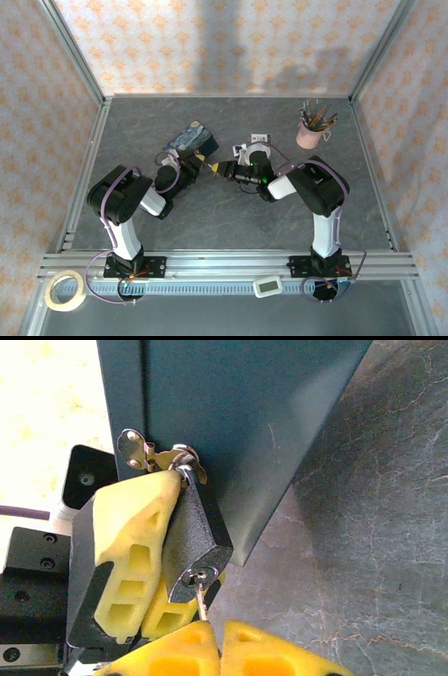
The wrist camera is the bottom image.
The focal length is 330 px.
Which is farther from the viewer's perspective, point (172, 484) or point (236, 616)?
point (236, 616)

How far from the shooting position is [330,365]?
8.1 centimetres

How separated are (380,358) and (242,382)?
0.415ft

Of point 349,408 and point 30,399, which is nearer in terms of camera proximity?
point 349,408

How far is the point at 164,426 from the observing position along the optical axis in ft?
0.40

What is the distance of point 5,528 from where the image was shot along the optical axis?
56.6cm

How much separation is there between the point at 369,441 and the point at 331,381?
10.4cm

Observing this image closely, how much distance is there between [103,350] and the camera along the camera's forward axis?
0.10 m

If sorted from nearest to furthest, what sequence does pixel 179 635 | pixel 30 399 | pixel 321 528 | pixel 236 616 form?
1. pixel 179 635
2. pixel 321 528
3. pixel 236 616
4. pixel 30 399

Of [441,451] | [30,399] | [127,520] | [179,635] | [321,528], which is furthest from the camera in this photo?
[30,399]

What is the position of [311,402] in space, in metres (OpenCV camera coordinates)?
(0.024, -0.029, 0.090)

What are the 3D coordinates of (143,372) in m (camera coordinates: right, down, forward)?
(-0.026, -0.044, 0.107)

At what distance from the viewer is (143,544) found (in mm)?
112

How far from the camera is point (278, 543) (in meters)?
0.23

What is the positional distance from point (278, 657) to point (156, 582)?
63mm

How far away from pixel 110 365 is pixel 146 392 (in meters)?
0.01

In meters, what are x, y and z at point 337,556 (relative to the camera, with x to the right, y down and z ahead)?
(0.061, 0.026, 0.176)

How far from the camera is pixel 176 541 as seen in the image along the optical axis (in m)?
0.11

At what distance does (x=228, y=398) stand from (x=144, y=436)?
0.04 metres

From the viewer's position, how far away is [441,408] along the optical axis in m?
0.14

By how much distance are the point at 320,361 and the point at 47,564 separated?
14.2 cm

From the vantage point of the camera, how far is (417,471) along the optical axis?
0.14 metres

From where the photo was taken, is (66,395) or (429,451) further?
(66,395)
